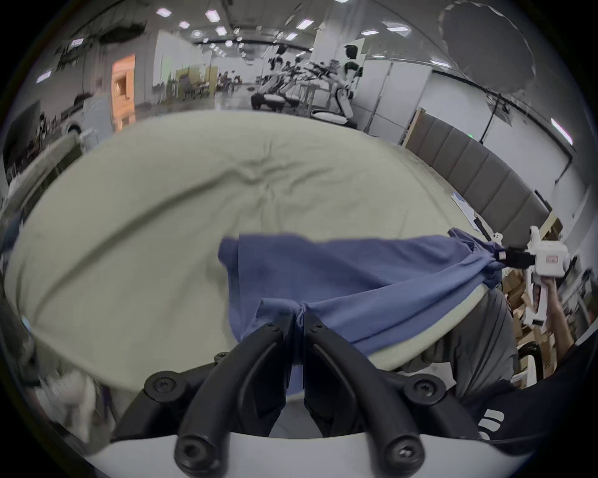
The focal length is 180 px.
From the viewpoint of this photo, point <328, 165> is 0.422 metres away.
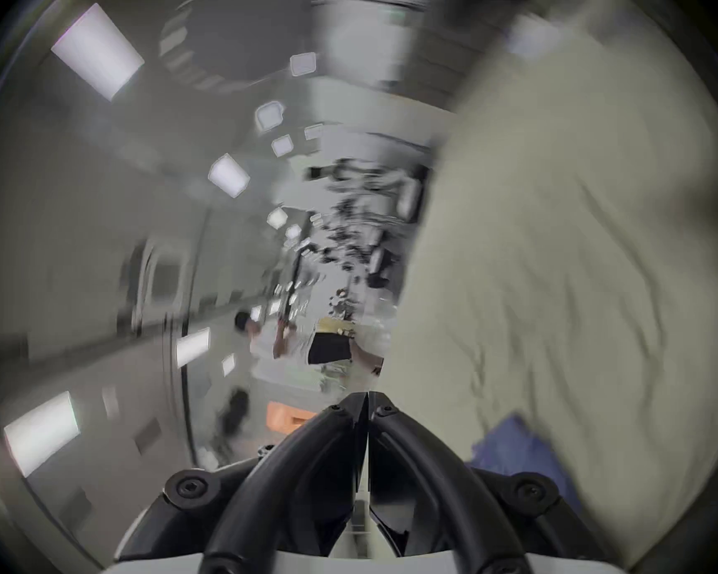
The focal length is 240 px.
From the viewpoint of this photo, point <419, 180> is 2.429 metres away.
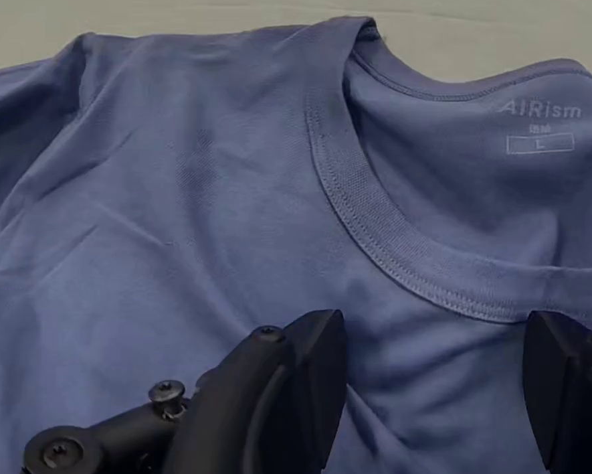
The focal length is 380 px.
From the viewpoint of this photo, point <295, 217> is 0.158 metres away.
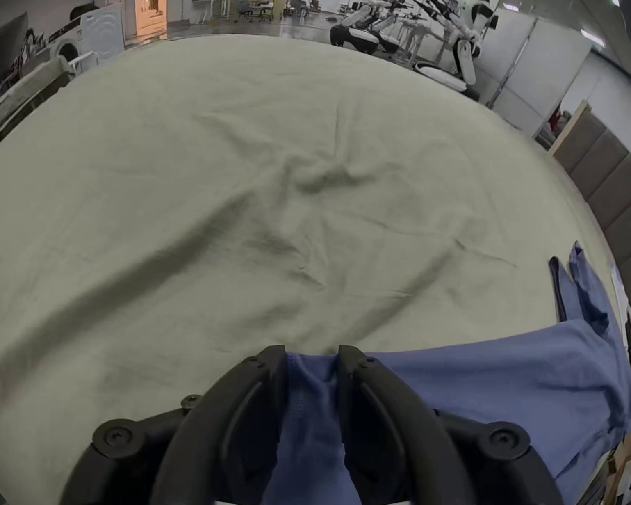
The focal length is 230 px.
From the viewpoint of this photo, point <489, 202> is 0.222 metres away.
